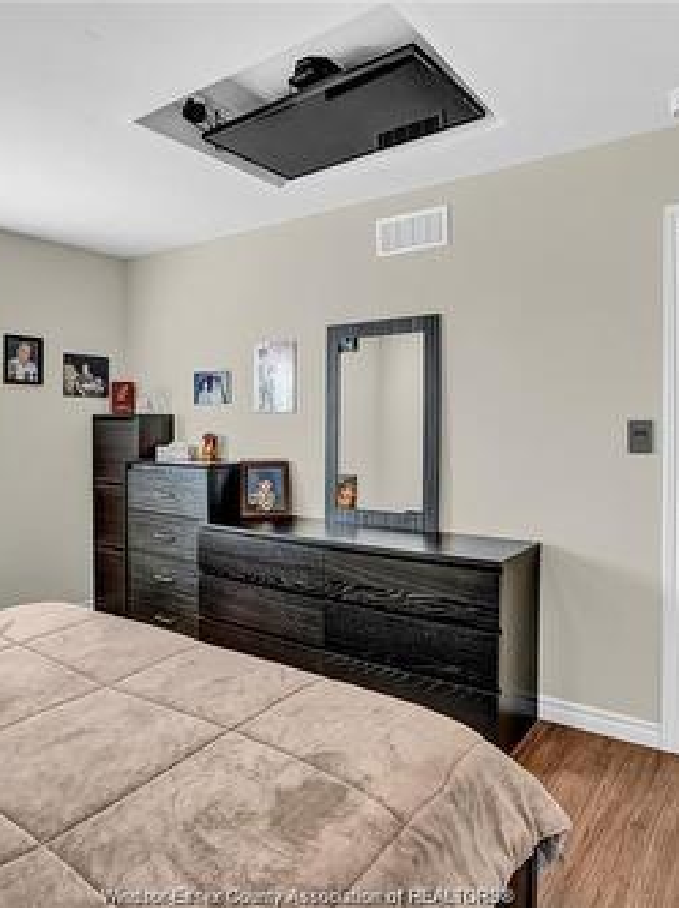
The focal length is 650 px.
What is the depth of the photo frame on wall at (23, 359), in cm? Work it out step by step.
Endpoints: (23, 335), (23, 385)
True span: about 31.2 cm
Apparent span = 385 - 335 = 50 px
Depth = focal length * true span / apparent span = 650 * 31.2 / 50 = 405.6 cm
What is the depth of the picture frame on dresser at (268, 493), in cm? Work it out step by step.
Endpoints: (265, 459), (265, 519)
True span: about 33.9 cm
Apparent span = 519 - 459 = 60 px
Depth = focal length * true span / apparent span = 650 * 33.9 / 60 = 367.2 cm
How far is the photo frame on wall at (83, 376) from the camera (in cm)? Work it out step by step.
Endpoints: (62, 376), (110, 376)
True span: about 32.5 cm
Apparent span = 110 - 62 = 48 px
Depth = focal length * true span / apparent span = 650 * 32.5 / 48 = 440.1 cm
